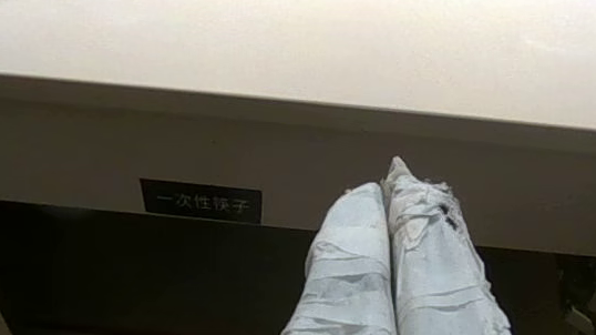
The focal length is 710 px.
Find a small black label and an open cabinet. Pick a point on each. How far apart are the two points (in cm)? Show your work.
Small black label: pixel (202, 200), depth ≈ 40.7 cm
Open cabinet: pixel (137, 281), depth ≈ 71.0 cm
Gap across the image ≈ 13.7 cm
Depth gap = 71.0 − 40.7 = 30.3 cm
Distance = √(gap across the image² + depth gap²) = √(13.7² + 30.3²) = 33.3 cm
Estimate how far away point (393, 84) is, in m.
0.344
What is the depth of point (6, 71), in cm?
33.0
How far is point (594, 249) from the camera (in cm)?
42.0
